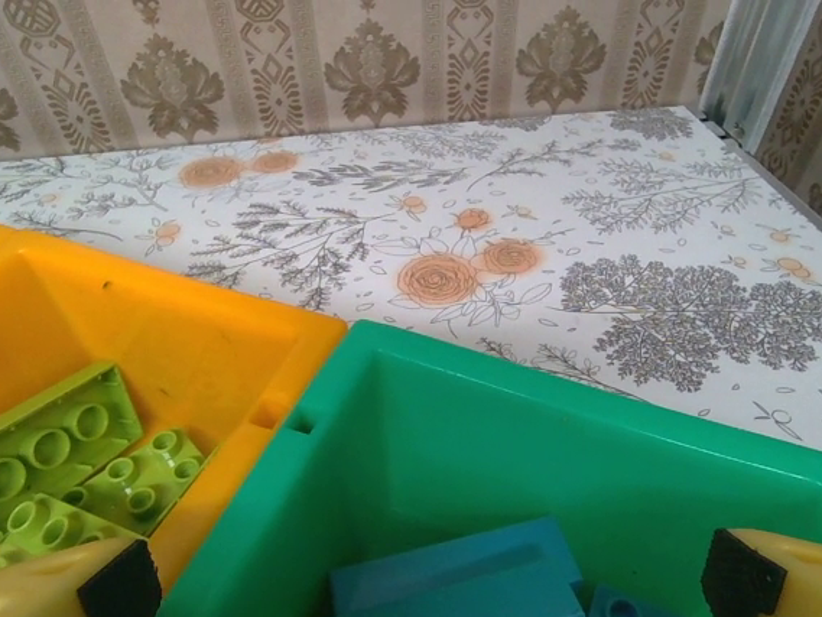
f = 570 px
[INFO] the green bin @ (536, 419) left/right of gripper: Right.
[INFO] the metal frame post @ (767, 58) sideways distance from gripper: 242 mm right.
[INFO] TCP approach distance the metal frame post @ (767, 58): 368 mm.
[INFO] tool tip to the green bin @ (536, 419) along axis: 41 mm.
